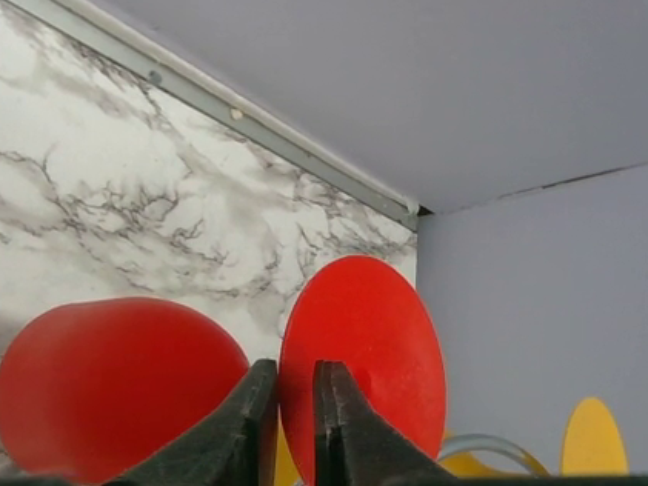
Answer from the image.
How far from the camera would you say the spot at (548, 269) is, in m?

about 0.616 m

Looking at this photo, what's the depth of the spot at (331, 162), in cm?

about 58.4 cm

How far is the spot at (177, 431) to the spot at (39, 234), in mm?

about 199 mm

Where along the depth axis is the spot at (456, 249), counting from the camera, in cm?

about 69.7 cm

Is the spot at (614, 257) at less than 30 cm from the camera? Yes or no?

no

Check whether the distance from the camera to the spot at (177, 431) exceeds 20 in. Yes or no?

no

